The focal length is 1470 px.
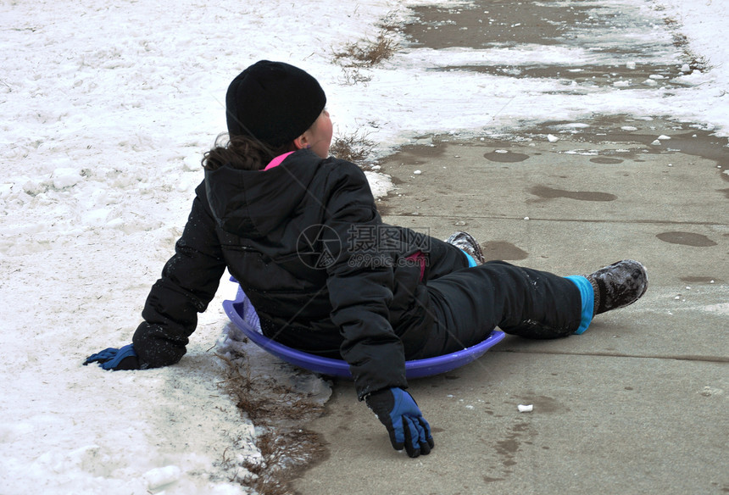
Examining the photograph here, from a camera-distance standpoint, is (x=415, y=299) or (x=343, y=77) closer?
(x=415, y=299)

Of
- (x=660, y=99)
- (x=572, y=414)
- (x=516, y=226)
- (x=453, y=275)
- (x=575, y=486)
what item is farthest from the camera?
(x=660, y=99)

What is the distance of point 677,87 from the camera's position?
14.4 metres

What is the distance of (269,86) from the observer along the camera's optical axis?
4.57 m

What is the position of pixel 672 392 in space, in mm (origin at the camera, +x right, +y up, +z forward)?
(1039, -487, 4961)

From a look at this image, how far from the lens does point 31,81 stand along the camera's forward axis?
13742mm

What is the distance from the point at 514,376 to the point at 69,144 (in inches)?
232

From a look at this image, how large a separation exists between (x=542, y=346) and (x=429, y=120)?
7.34 meters

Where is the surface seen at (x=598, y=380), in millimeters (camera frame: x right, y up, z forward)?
(820, -469, 5164)

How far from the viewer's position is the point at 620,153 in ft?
35.6

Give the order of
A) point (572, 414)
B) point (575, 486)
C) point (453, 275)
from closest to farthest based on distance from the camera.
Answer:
1. point (575, 486)
2. point (572, 414)
3. point (453, 275)

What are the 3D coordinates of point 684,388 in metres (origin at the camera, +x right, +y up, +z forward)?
(1.09, -0.48, 5.00)

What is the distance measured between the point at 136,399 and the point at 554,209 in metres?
4.60

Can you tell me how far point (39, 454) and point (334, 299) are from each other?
98cm

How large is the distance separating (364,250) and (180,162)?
19.2 feet

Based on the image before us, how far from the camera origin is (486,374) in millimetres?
5355

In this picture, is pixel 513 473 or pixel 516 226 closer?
pixel 513 473

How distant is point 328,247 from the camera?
443 cm

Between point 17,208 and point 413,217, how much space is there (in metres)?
2.29

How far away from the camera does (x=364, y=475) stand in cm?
421

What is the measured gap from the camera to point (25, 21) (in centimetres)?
1853

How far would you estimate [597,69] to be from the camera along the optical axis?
53.4 ft
